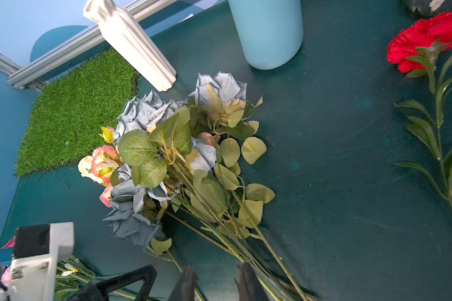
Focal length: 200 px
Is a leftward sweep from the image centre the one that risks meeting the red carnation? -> No
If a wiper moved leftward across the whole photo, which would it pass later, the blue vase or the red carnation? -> The blue vase
